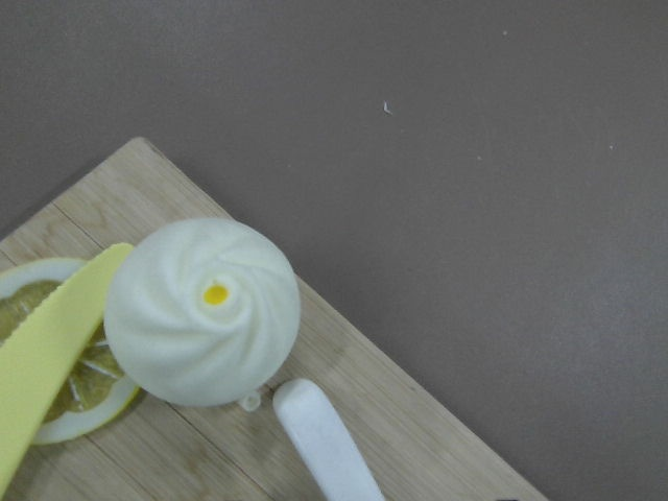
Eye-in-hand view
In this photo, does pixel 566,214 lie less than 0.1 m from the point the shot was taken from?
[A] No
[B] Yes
[A]
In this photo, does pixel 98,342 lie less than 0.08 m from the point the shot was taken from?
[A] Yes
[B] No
[B]
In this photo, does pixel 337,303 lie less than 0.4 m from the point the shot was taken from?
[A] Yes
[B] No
[A]
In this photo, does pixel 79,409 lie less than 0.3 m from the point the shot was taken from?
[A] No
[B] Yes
[B]
